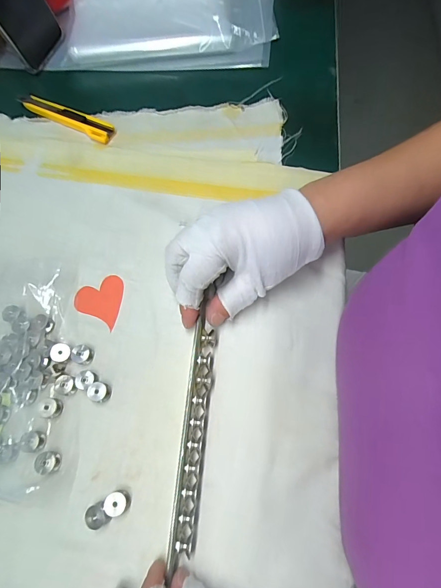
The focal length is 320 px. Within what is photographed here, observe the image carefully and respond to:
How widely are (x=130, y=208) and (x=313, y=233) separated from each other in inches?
7.03

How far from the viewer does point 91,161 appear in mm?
346

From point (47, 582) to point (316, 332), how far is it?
0.250 meters

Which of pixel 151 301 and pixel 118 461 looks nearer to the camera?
pixel 118 461

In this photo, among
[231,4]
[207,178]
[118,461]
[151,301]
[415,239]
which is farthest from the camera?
[231,4]

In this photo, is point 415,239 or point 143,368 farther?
point 143,368

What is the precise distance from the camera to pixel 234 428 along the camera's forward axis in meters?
0.233

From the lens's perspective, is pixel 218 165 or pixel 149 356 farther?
pixel 218 165

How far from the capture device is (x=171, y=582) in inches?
7.55

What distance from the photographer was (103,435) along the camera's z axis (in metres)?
0.242

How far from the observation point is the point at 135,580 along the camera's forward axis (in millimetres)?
202

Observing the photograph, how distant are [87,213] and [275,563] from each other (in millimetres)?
320

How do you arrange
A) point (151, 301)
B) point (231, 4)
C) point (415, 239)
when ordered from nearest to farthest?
point (415, 239) → point (151, 301) → point (231, 4)

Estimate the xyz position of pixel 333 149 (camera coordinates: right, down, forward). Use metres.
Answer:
(0.117, -0.147, 0.338)

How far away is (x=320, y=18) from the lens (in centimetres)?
43.0

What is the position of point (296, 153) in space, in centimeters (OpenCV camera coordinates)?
(7.7, -14.0, 33.3)

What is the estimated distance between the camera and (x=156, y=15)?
0.408 meters

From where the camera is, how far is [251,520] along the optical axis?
20.7cm

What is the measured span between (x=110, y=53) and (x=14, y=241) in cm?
25.4

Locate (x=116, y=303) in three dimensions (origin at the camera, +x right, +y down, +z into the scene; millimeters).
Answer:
(-88, 9, 281)

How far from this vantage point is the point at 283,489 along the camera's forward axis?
21.1 centimetres

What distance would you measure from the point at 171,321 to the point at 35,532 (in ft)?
0.561

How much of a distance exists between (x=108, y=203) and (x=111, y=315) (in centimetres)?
11.7
